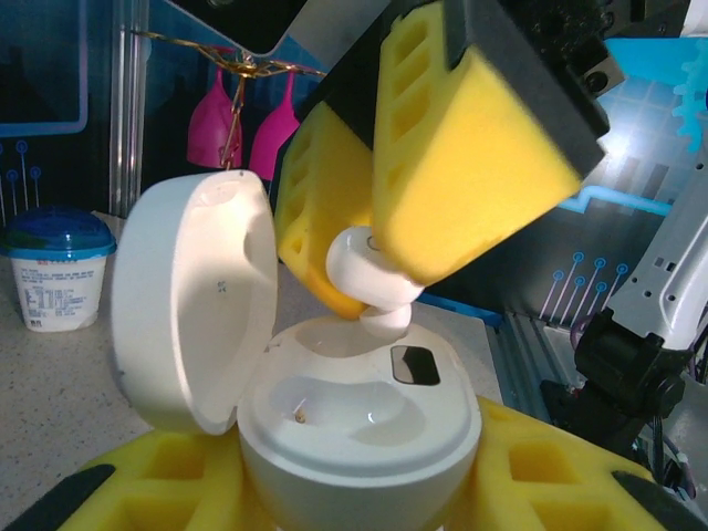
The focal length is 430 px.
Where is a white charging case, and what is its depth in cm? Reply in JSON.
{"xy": [360, 426], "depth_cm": 6.5}
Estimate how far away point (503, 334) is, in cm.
70.4
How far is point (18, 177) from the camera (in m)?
0.600
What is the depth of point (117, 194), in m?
0.781
